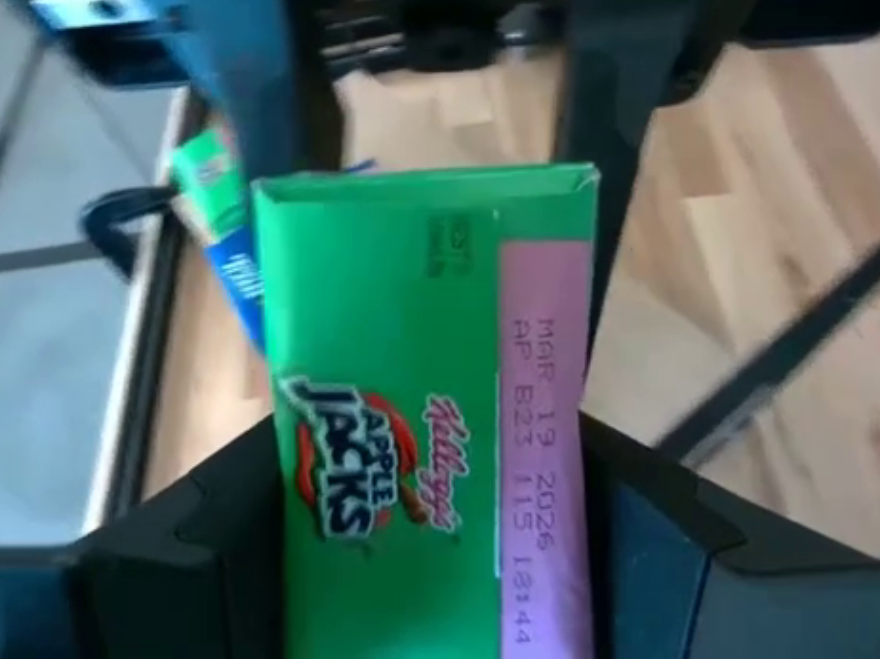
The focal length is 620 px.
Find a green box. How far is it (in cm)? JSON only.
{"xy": [427, 393], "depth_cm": 7.6}
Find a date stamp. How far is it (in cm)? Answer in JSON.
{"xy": [541, 448], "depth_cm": 7.6}
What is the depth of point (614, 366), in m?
0.363
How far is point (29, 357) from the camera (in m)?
1.716
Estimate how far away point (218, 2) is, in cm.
10.5
